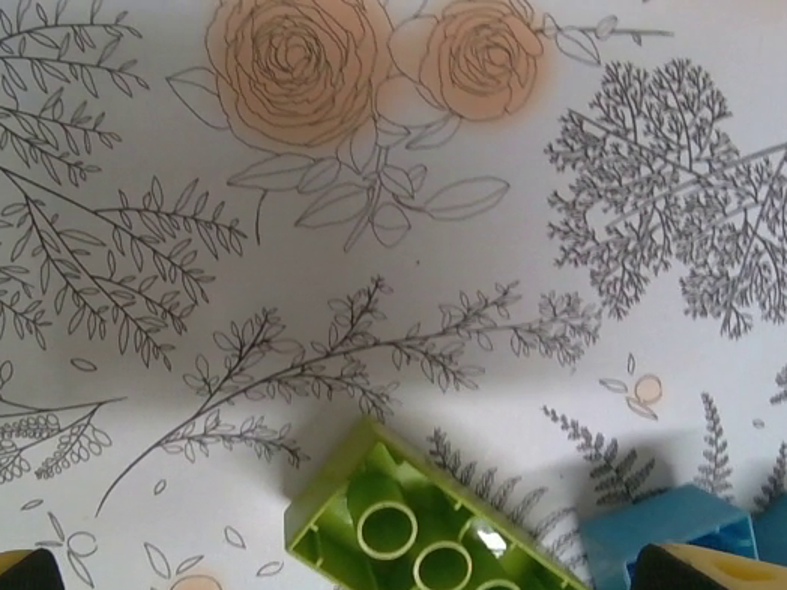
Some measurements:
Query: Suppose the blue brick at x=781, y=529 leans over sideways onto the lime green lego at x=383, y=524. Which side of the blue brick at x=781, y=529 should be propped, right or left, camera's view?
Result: left
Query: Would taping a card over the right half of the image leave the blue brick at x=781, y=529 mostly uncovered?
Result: no
